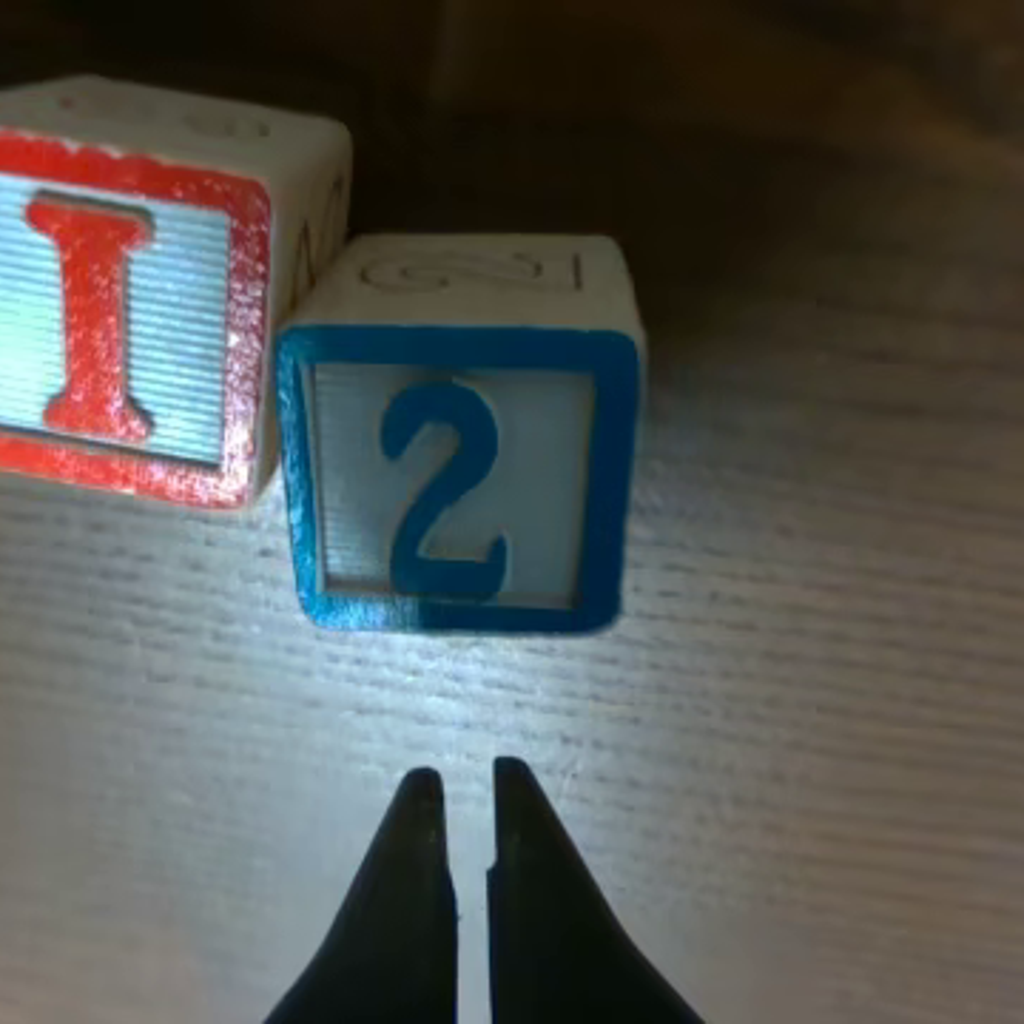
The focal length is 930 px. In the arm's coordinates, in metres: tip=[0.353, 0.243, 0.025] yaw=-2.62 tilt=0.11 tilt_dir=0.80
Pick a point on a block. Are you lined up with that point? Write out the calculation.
Block: pixel (462, 339)
Where the gripper would land: (470, 658)
Error right in the image ≈ 0.002 m
Error up in the image ≈ 0.053 m
Image right, in the arm's axes = (cos(yaw), sin(yaw)) = (cos(-2.62), sin(-2.62)) = (-0.867, -0.498)
Image up, in the arm's axes = (-sin(yaw), cos(yaw)) = (0.498, -0.867)
Move = error right × image right + error up × image up = 0.002 × (-0.867, -0.498) + 0.053 × (0.498, -0.867) = (0.025, -0.047) m
Goal = tip + move = (0.353, 0.243) + (0.025, -0.047) = (0.378, 0.196) m
Length of the move = √(0.025² + (-0.047)²) = 0.053 m
Lined up (within 0.02 m)? 0.053 ≥ 0.02, so no
